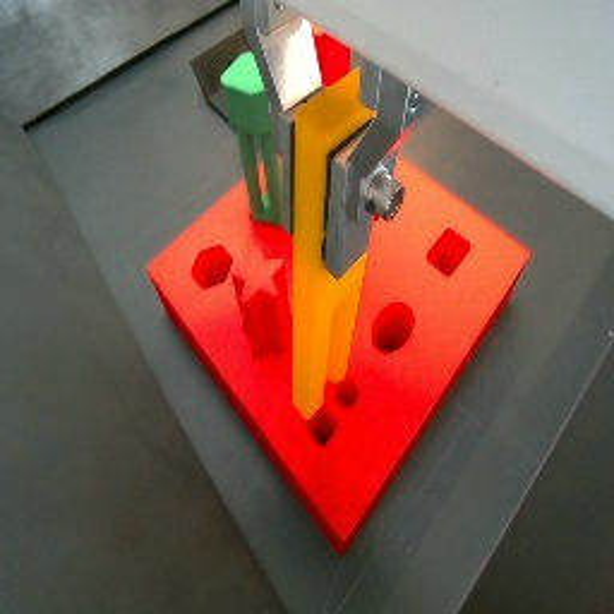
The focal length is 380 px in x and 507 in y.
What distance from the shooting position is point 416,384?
0.26 meters

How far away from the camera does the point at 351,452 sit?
0.24 meters

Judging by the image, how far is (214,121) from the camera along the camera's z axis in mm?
490

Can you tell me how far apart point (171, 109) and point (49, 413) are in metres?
0.37

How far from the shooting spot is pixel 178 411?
31.6cm

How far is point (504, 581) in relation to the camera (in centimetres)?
22.8

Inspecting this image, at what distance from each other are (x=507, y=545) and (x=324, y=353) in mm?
174

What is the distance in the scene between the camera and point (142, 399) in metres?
0.30

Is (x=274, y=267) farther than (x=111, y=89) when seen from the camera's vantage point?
No

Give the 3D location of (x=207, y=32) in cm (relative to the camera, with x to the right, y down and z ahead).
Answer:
(-14.7, -33.2, 59.4)

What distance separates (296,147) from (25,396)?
0.22m

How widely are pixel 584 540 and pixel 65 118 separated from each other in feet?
2.11

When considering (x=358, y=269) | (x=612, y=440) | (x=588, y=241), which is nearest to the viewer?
(x=358, y=269)

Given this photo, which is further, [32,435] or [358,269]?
[32,435]

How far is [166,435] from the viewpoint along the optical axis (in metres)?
0.29

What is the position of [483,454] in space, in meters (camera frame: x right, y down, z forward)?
(0.140, 0.083, 0.284)

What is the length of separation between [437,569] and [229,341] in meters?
0.19

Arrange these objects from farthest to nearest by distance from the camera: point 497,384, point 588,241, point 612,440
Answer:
1. point 588,241
2. point 497,384
3. point 612,440

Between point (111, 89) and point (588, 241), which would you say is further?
point (111, 89)

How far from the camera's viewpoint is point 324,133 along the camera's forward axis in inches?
4.48

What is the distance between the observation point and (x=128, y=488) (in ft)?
0.78

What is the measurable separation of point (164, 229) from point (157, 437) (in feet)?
0.64

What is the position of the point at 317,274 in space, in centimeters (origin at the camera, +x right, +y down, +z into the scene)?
(0.7, -1.1, 15.3)
